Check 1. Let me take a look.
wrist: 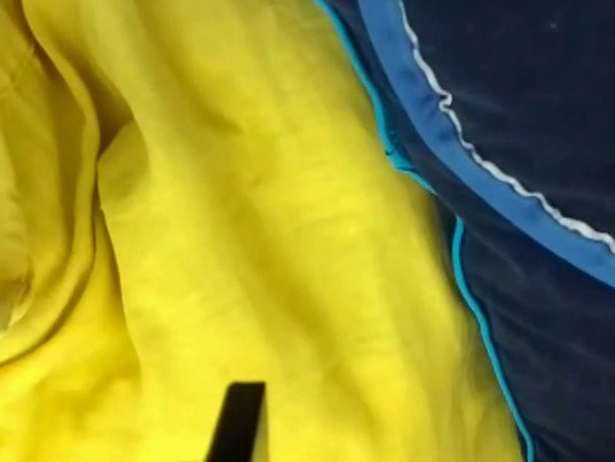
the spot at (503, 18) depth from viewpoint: 23.5 centimeters
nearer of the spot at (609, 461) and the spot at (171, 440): the spot at (171, 440)
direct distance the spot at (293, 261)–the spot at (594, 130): 14.1 centimeters
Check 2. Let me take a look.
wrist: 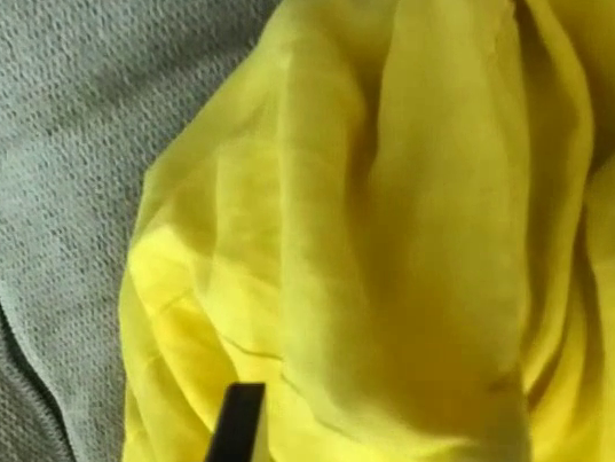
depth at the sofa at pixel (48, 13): 31.3 centimeters
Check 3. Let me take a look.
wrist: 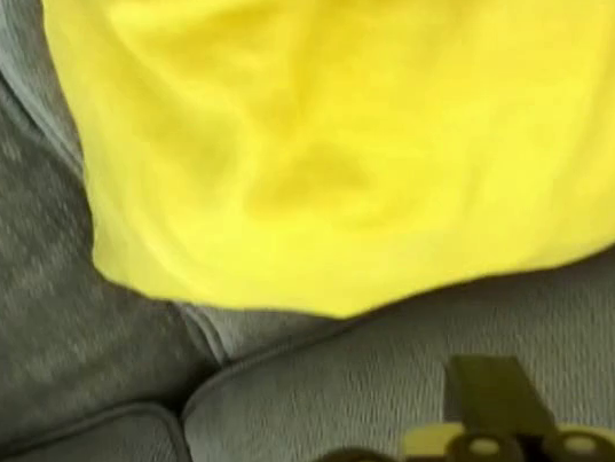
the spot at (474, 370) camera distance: 15.6 centimeters
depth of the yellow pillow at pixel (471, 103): 27.6 centimeters
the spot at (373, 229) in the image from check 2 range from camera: 19.2 centimeters
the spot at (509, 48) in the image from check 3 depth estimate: 26.4 centimeters
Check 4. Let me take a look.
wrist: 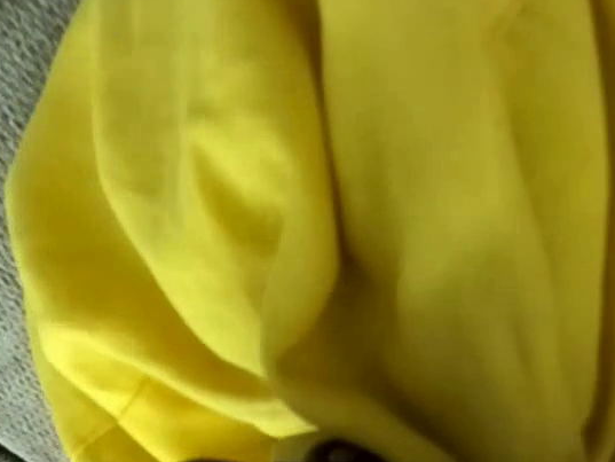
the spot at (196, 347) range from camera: 15.5 centimeters
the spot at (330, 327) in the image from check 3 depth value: 48.8 centimeters
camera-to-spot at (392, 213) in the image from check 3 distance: 30.7 centimeters
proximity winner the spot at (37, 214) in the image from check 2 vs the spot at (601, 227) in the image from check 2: the spot at (601, 227) in the image from check 2
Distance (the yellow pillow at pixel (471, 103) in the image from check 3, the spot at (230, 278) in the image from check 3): 11.9 centimeters
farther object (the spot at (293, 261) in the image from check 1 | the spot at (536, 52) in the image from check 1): the spot at (293, 261) in the image from check 1
